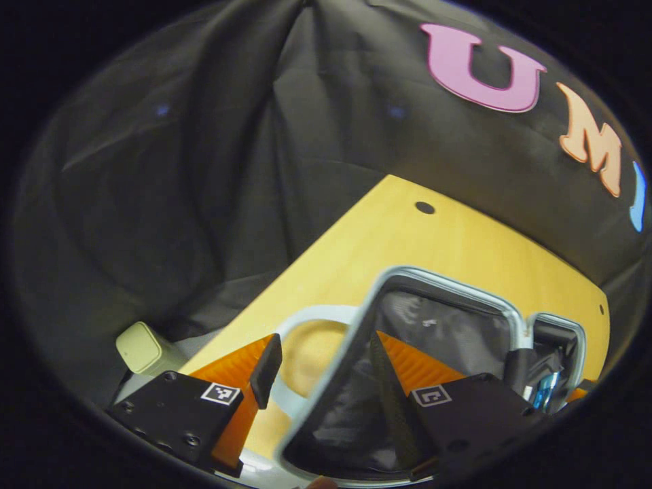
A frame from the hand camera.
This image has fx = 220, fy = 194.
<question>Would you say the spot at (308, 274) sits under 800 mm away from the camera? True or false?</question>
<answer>true</answer>
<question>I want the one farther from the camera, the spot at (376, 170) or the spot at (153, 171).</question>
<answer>spot at (376, 170)</answer>
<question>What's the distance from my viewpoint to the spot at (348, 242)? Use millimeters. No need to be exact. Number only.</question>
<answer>366</answer>
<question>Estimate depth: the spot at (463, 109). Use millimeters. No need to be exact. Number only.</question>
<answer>339</answer>
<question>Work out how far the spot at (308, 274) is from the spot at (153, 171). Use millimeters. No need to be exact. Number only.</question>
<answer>417</answer>
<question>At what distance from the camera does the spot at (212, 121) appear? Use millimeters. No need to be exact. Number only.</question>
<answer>389</answer>
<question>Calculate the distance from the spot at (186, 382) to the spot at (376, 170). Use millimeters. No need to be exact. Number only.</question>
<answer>660</answer>
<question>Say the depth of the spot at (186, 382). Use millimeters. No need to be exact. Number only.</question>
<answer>57</answer>
